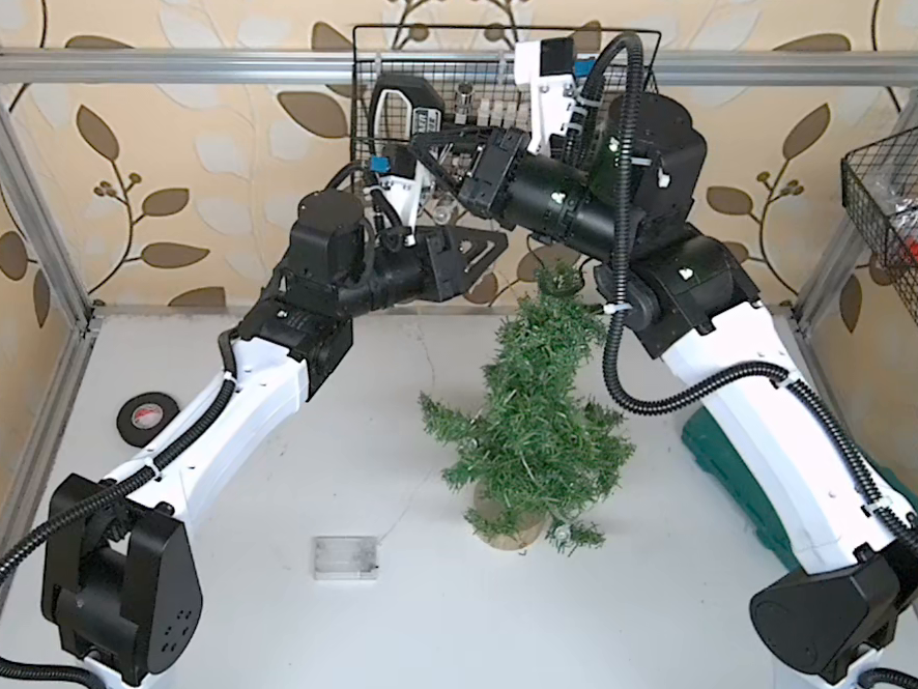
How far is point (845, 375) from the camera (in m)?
1.20
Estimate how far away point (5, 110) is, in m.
1.00
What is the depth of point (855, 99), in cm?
98.9
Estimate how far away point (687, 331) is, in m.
0.51
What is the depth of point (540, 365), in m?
0.71
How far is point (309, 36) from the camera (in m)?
0.93
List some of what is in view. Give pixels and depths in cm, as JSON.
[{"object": "aluminium frame post", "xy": [54, 285], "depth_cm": 120.2}]
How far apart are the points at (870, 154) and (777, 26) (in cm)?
19.6
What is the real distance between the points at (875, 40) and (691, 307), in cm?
66.9
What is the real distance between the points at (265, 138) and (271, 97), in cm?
6.0
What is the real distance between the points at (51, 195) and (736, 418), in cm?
98.7
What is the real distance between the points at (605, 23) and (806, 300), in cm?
60.3
